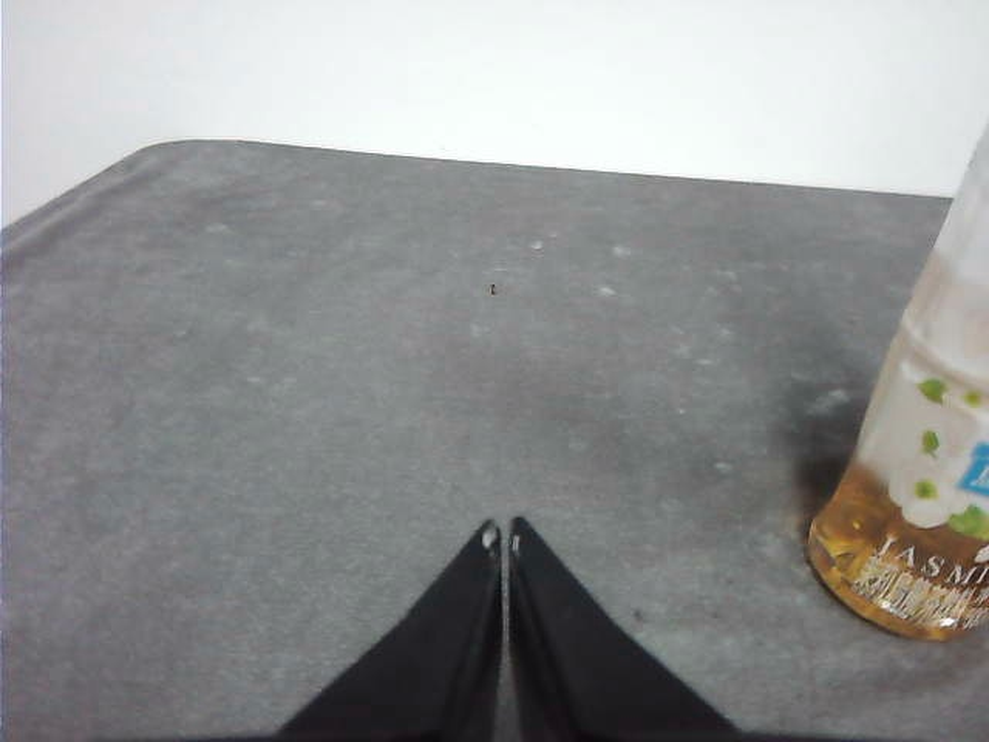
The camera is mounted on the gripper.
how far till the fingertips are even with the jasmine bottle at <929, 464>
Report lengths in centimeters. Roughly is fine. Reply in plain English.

Still 8 centimeters.

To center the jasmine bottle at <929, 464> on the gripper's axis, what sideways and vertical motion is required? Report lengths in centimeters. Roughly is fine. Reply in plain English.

It's 12 centimeters right and 3 centimeters down.

